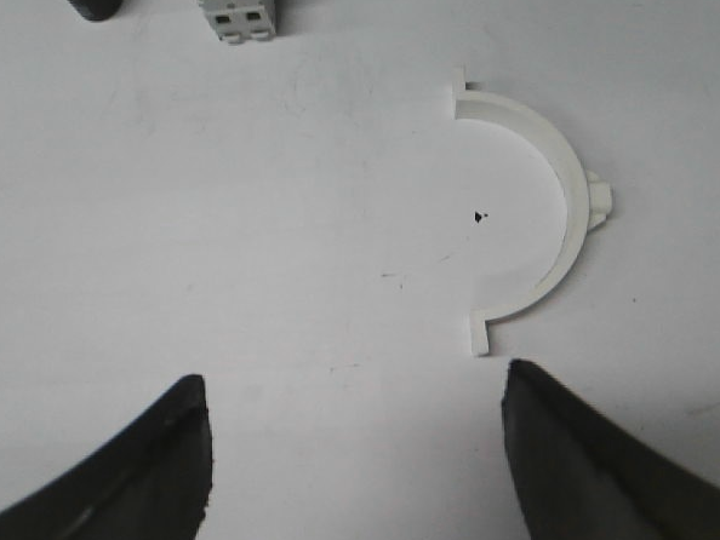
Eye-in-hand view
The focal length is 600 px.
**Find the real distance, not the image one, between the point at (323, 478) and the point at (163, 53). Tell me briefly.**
Between the point at (323, 478) and the point at (163, 53), the distance is 26.6 centimeters.

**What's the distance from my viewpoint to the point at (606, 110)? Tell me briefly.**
The point at (606, 110) is at a depth of 32.9 centimeters.

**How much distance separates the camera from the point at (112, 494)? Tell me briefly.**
The camera sees the point at (112, 494) at a depth of 7.4 centimeters.

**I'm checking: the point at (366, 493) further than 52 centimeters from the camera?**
no

